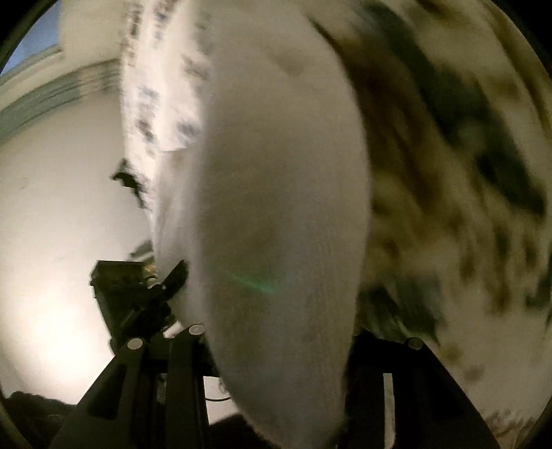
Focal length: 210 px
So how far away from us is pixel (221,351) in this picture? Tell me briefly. Relative to the camera, pixel (221,351) sits at a depth of 7 centimetres.
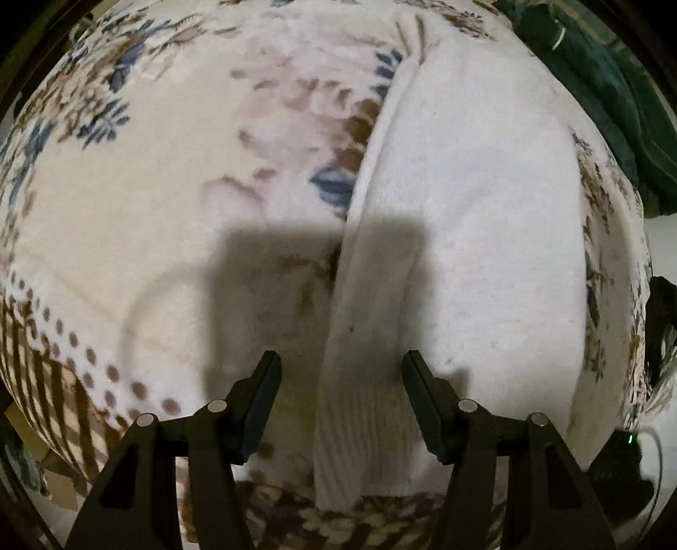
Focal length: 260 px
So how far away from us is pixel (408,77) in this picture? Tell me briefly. Relative to the camera, pixel (408,77) sits at a depth of 15 centimetres.
